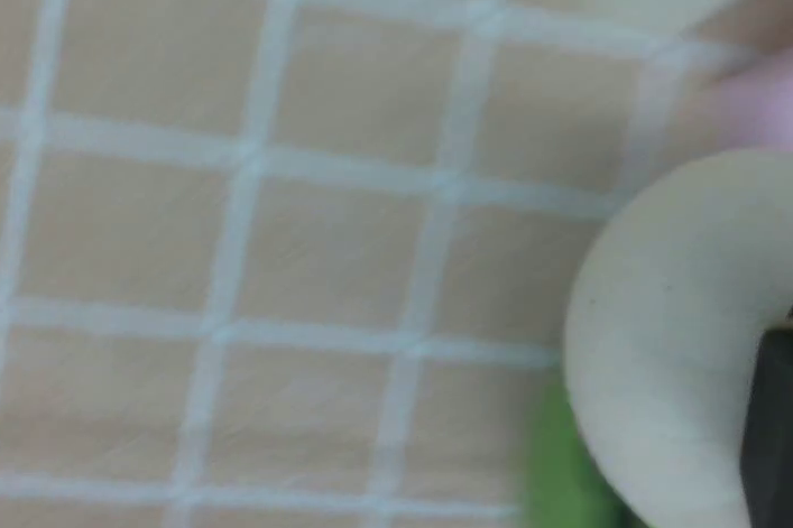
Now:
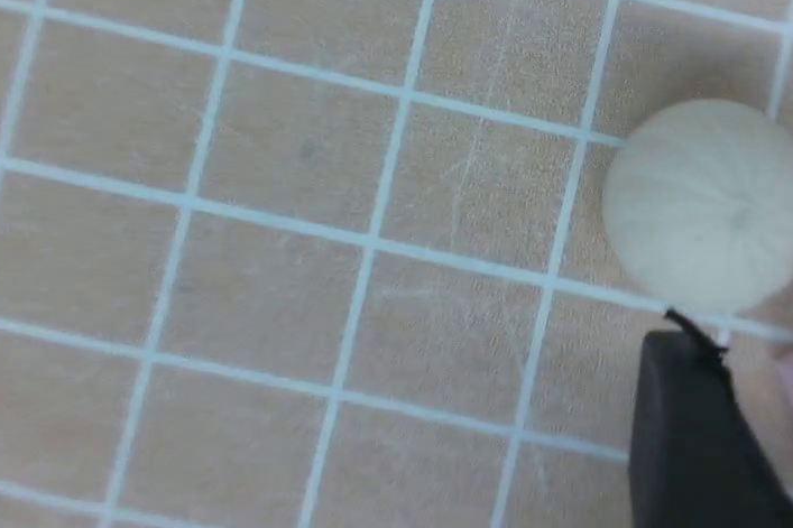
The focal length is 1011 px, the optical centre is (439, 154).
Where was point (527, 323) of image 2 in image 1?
[468, 56]
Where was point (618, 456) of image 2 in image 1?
[570, 194]
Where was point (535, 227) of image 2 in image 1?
out of view
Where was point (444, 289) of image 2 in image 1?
[374, 23]
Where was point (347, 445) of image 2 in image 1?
[276, 201]
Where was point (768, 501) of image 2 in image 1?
on the gripper
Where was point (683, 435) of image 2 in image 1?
on the gripper
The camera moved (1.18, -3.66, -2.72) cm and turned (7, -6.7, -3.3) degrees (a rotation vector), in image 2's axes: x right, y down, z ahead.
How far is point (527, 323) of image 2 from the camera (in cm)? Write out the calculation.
Same point in image 1: (468, 56)
Lens distortion: small
With the camera's turn undone = (468, 56) rotated by (-7, 6.7, 3.3) degrees = (589, 185)
Parallax in y = 185 - 323 = -138 px
Pixels from centre = 185 - 154 = 31 px
Depth = (focal length × move down - pixels from centre × move ahead) / parallax = (1011 × (-3.66) - 31 × (-2.72)) / (-138) = (-3700.26 - (-84.32)) / (-138) = -3615.94 / (-138) = 26.2 cm
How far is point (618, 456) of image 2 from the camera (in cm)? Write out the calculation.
Same point in image 1: (570, 194)
Lens distortion: small
With the camera's turn undone = (570, 194) rotated by (-7, 6.7, 3.3) degrees = (689, 333)
Parallax in y = 333 - 456 = -123 px
Pixels from centre = 333 - 154 = 179 px
Depth = (focal length × move down - pixels from centre × move ahead) / parallax = (1011 × (-3.66) - 179 × (-2.72)) / (-123) = (-3700.26 - (-486.88)) / (-123) = -3213.38 / (-123) = 26.1 cm
